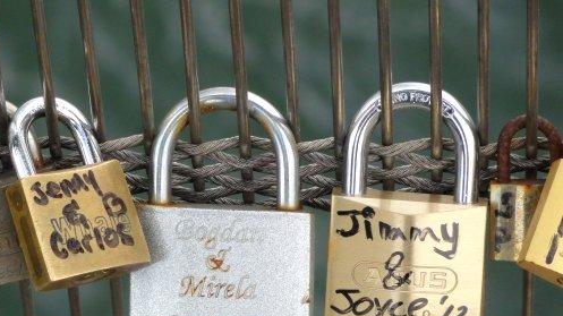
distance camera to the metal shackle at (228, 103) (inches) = 23.3
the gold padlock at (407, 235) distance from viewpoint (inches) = 22.6
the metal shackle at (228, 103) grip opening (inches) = 1.9
